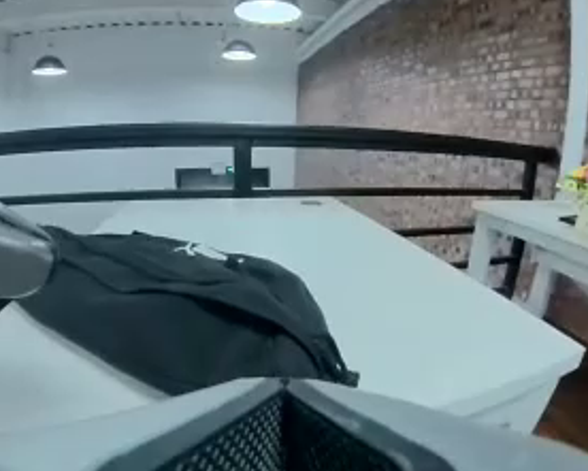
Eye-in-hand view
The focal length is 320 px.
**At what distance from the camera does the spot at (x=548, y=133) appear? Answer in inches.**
56 in.

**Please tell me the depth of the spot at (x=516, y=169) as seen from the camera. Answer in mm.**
1678 mm.

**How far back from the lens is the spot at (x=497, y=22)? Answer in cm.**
161 cm.

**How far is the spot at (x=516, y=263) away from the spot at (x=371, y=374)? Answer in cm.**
164 cm.

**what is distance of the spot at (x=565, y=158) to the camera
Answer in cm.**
124 cm.

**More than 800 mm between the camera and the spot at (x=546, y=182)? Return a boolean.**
True

